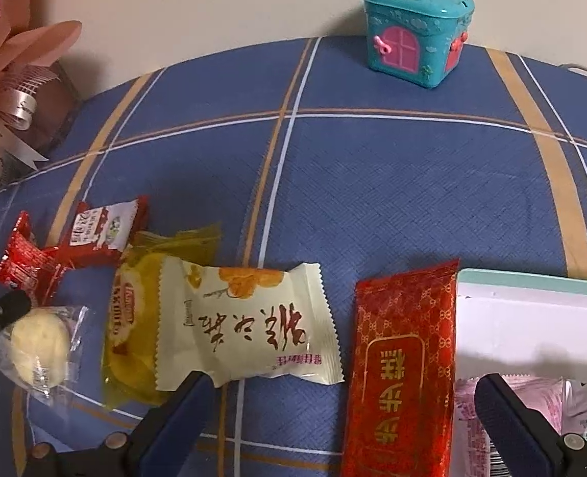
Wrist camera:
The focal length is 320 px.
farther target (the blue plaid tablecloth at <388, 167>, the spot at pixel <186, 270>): the blue plaid tablecloth at <388, 167>
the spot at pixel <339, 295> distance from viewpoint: 16.5 cm
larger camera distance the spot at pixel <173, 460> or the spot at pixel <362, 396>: the spot at pixel <362, 396>
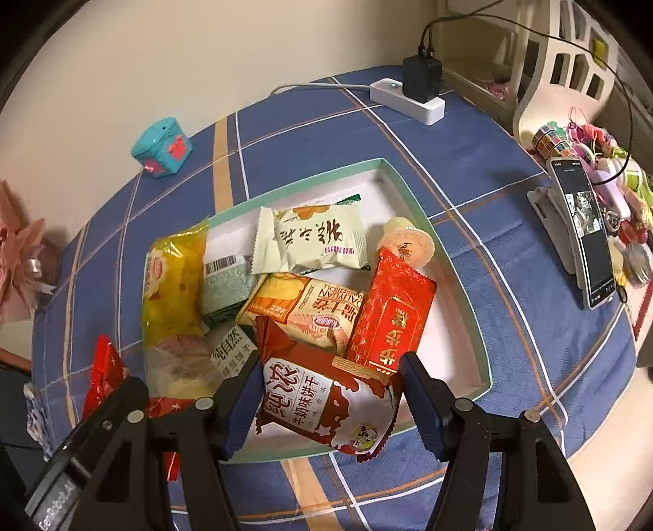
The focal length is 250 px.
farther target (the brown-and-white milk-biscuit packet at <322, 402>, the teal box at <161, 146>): the teal box
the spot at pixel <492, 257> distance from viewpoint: 20.6 cm
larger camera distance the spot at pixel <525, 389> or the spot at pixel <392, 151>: the spot at pixel <392, 151>
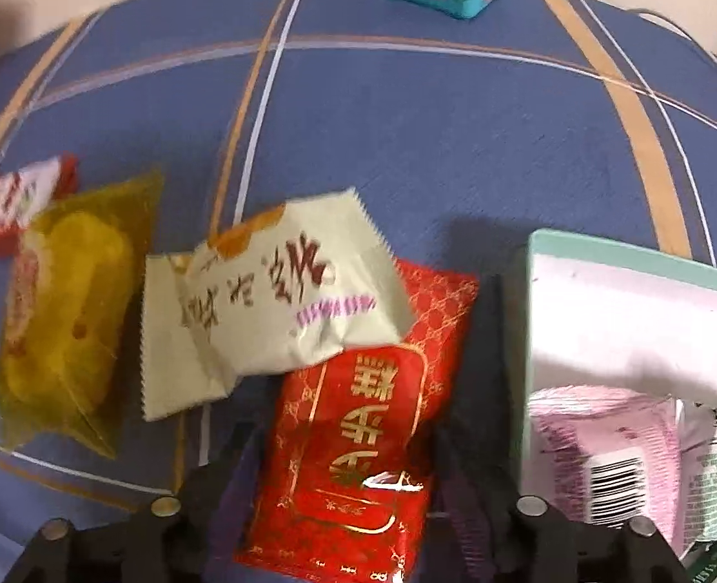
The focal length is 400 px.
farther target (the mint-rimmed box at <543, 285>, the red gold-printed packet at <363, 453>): the mint-rimmed box
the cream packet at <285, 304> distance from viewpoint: 11.3 cm
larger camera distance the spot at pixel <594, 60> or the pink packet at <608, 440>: the spot at pixel <594, 60>
